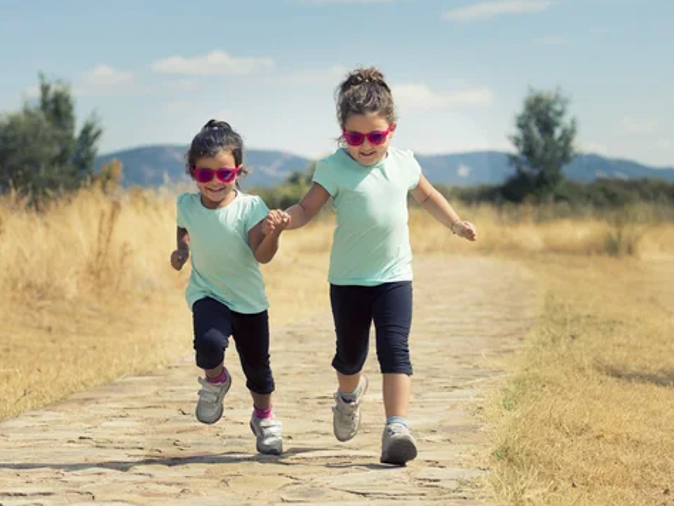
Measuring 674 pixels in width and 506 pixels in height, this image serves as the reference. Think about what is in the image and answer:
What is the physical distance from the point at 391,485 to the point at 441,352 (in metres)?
4.79

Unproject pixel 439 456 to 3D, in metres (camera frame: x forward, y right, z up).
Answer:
(5.48, 0.49, -0.98)

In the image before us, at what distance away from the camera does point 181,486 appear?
5.03 metres

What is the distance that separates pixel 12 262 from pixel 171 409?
7.02 m

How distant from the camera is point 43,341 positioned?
1154 cm

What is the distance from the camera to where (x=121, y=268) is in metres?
14.6

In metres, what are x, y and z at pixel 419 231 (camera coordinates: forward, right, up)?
(29.70, 2.14, 0.55)

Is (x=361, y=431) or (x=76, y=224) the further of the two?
(x=76, y=224)

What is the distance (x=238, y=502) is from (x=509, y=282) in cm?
1352

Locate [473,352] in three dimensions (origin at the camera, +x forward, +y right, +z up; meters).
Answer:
(9.64, 1.15, -0.84)

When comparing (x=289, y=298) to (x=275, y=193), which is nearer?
(x=289, y=298)

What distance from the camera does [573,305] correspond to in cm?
1354

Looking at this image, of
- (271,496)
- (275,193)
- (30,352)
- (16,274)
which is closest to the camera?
(271,496)

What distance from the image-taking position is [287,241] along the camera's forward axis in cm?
2592

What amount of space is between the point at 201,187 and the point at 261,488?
1492 mm

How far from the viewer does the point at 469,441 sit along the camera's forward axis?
19.1ft

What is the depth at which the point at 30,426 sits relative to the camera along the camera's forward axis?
6.51 metres

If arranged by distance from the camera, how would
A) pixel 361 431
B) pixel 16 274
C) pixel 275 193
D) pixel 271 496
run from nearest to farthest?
pixel 271 496, pixel 361 431, pixel 16 274, pixel 275 193

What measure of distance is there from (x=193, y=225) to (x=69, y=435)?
5.12ft

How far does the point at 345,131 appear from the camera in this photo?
5472 millimetres

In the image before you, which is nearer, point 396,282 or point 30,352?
point 396,282

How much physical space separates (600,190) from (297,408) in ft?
175

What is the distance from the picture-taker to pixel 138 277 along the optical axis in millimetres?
15278
